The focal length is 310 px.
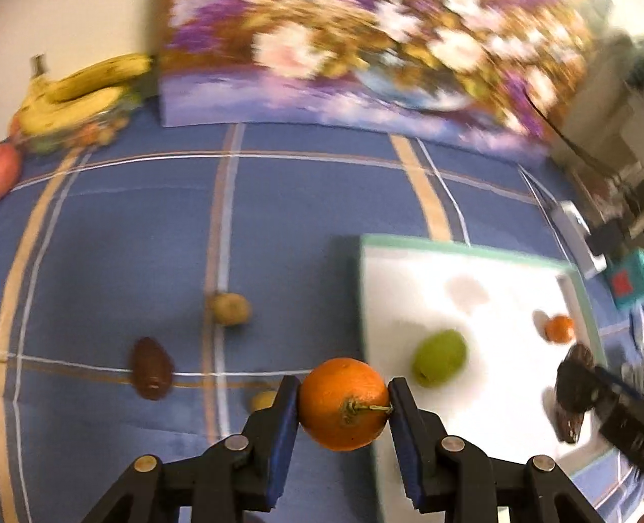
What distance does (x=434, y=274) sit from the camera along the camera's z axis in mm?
269

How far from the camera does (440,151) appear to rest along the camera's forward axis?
1.262ft

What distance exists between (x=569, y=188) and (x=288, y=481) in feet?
2.191

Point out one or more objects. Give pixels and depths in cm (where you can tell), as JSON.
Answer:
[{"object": "white tray", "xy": [370, 311]}, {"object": "brown fruit", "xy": [150, 367], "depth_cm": 16.6}]

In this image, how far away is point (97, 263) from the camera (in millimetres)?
219

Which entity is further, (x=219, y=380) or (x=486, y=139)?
(x=486, y=139)

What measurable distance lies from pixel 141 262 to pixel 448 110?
0.400 meters

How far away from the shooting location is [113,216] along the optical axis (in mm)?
246

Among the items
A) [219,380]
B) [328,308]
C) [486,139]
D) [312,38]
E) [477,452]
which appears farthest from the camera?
[486,139]

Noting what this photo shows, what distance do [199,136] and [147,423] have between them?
298 mm

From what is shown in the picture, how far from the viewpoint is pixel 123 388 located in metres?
0.175

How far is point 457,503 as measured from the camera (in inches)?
1.75

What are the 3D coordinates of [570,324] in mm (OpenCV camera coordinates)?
(254, 56, 236)

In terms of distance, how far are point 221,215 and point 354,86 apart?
22.1cm

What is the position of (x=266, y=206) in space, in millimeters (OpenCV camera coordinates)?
(-50, -51, 276)

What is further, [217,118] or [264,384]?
[217,118]

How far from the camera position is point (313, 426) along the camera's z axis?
0.311 feet

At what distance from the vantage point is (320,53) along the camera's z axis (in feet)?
0.965
